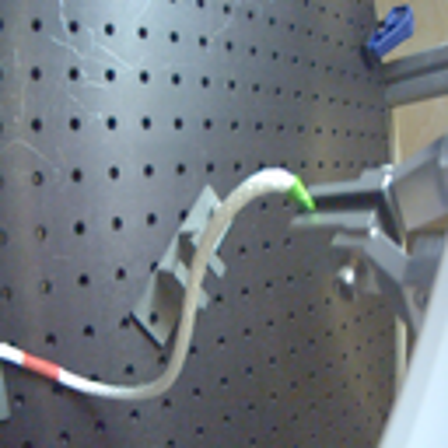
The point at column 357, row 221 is sixteen centimetres above the table.
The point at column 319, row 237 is fourteen centimetres above the table.
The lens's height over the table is twenty-two centimetres.
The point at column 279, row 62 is zero centimetres above the table.
